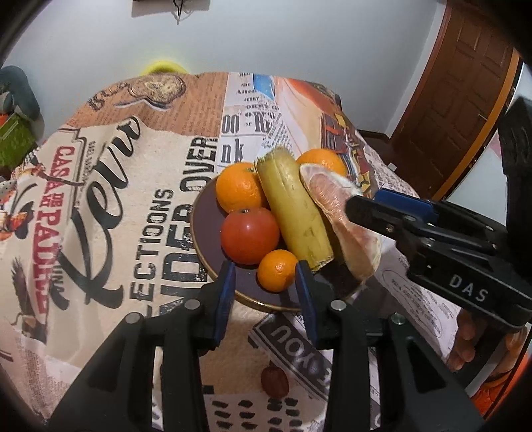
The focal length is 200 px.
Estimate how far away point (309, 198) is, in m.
0.163
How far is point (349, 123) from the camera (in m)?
0.434
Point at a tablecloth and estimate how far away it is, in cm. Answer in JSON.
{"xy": [133, 185], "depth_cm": 21.1}
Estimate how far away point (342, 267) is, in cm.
19.0
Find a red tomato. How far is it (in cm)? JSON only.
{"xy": [249, 234], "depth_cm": 15.5}
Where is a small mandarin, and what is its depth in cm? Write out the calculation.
Pixel: (277, 271)
Edges: (271, 292), (281, 249)
Span in the image = sqrt((281 - 271)^2 + (292 - 249)^2) = 44 px
Actual span: about 3.4 cm
Distance from the camera = focal length * actual span / span in the image = 200 * 3.4 / 44 = 15.5 cm
